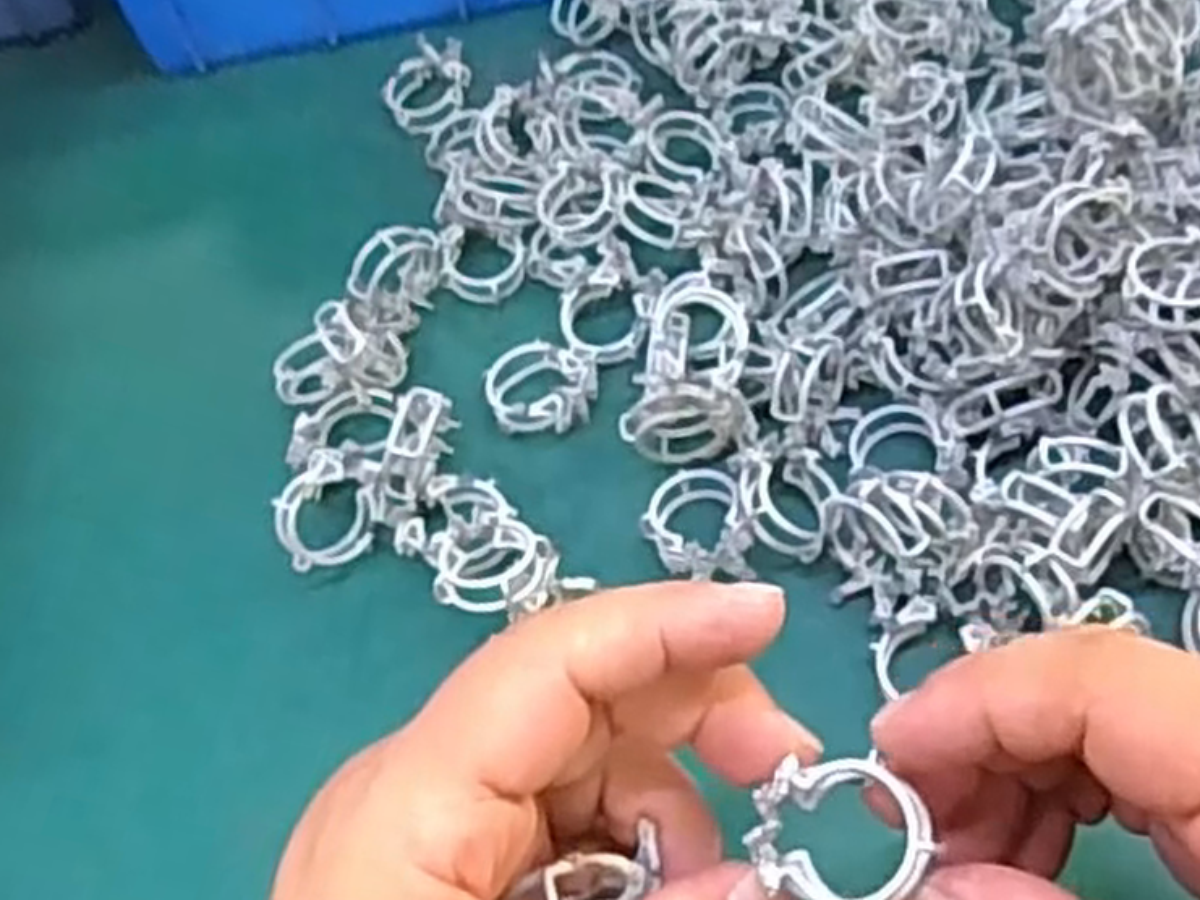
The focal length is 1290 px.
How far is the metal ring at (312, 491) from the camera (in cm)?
32.3
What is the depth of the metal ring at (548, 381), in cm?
35.3
